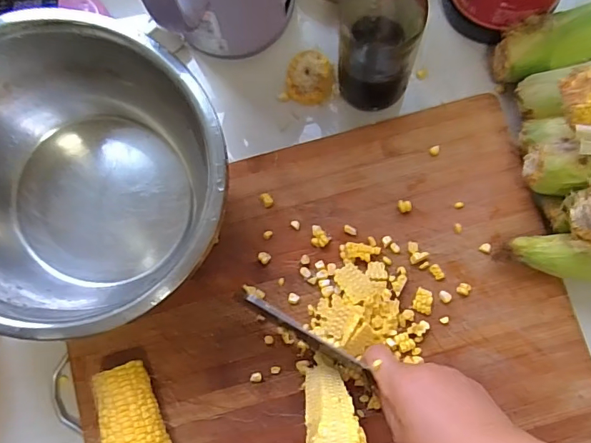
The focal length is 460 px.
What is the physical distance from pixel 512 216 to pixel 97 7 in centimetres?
45.9

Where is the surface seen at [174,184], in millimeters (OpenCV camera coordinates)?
(-115, -32, 456)

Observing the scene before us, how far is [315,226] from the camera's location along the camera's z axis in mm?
433

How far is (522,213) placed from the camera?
42.3 cm

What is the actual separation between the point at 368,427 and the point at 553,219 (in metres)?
0.246

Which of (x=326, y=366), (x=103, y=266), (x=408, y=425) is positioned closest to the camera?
(x=408, y=425)

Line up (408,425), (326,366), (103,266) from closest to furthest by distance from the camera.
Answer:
(408,425) → (326,366) → (103,266)

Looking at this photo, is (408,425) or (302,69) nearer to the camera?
(408,425)

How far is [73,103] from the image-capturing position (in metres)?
0.439

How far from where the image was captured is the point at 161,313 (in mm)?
432

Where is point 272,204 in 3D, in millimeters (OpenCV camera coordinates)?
(-20, -13, 445)

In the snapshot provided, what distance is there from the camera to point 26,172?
0.444m

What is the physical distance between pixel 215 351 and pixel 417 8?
33.0 cm

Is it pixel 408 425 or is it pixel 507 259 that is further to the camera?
pixel 507 259

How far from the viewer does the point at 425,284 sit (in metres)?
0.416

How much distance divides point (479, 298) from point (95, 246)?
14.04 inches

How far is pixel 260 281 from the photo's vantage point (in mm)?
431

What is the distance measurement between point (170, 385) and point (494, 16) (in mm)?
446

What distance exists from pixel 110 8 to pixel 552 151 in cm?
45.9

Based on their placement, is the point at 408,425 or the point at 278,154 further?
the point at 278,154

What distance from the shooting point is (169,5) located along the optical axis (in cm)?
36.0

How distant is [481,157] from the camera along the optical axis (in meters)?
0.440

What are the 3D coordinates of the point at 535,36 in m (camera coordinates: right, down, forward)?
(0.219, -0.165, 0.430)
